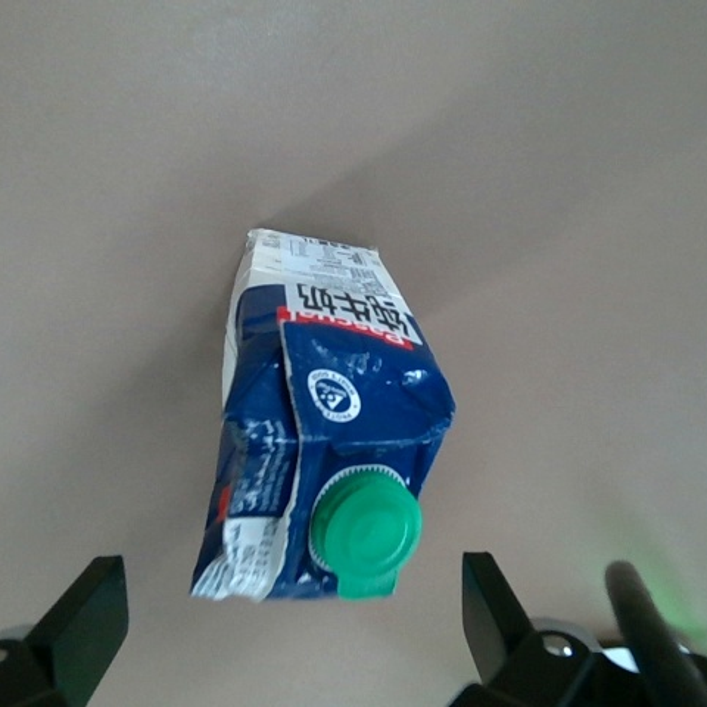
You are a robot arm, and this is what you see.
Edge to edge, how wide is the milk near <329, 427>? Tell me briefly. A grasp on the milk near <329, 427> requires a jaw opening of about 2.6 in.
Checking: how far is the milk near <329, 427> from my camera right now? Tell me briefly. In this image, the depth of the milk near <329, 427> is roughly 6.1 in.
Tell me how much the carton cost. Can't tell from the photo.
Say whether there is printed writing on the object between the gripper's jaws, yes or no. Yes, there is printed writing on it.
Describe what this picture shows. A dented blue and white milk carton with a green cap lies on a plain, pale surface, with the black jaws of a gripper at the bottom edge.
